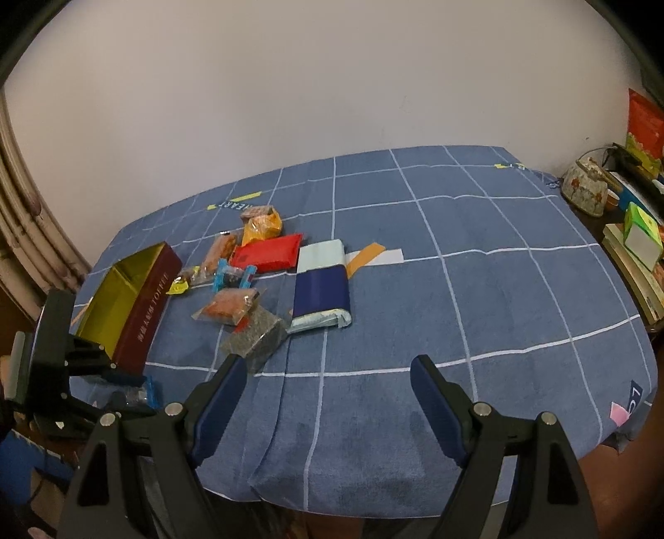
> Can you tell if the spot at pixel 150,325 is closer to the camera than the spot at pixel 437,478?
No
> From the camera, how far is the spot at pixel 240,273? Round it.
Roughly 30 centimeters
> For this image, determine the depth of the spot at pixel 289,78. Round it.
Roughly 40 centimeters
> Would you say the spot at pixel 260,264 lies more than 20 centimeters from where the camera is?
Yes
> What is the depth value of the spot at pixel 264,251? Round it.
Roughly 33 centimeters
